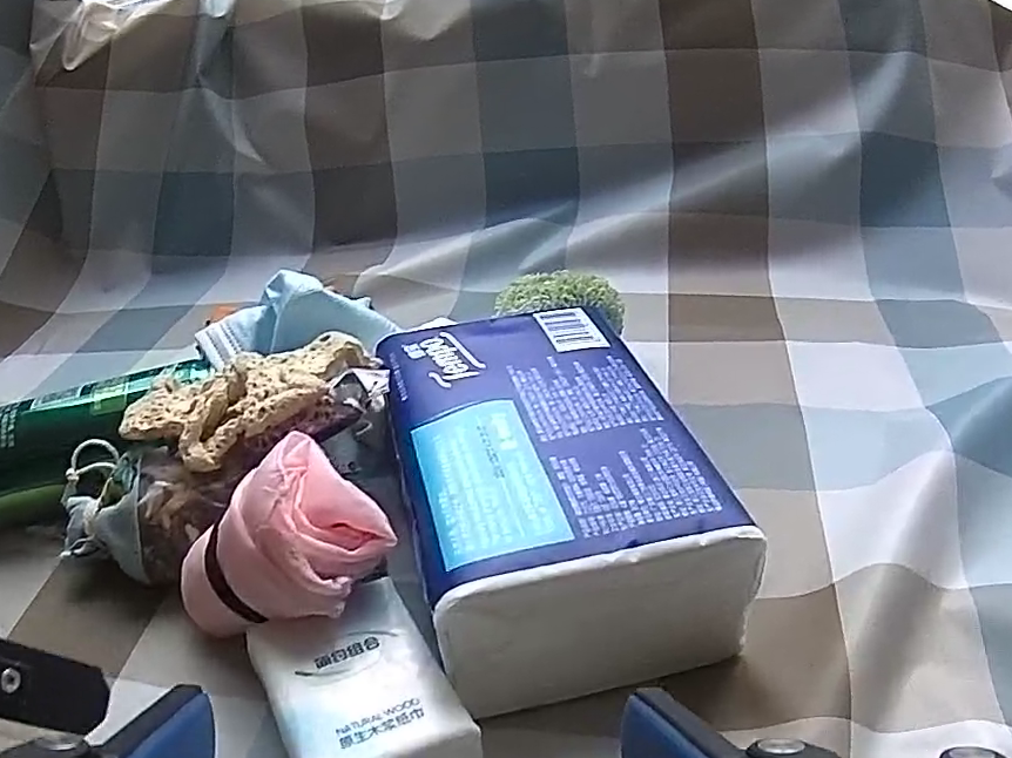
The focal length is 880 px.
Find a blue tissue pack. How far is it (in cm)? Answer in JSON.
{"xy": [587, 554], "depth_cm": 24.2}
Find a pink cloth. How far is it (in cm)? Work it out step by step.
Position in the image: (299, 533)
Edges: (228, 507), (339, 613)
Size in pixels = sqrt((339 - 228)^2 + (613 - 507)^2) = 153 px
Physical size: about 4.9 cm
Distance from the camera = focal length * physical size / size in pixels = 880 * 4.9 / 153 = 28.2 cm
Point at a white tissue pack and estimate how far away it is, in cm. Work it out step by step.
Position in the image: (378, 733)
Edges: (282, 739), (443, 674)
Size in pixels = sqrt((443 - 282)^2 + (739 - 674)^2) = 174 px
Physical size: about 5.1 cm
Distance from the camera = focal length * physical size / size in pixels = 880 * 5.1 / 174 = 25.8 cm
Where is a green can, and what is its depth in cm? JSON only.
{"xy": [0, 464], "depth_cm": 36.5}
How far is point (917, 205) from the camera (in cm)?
48.3
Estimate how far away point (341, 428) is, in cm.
33.0
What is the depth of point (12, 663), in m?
0.180
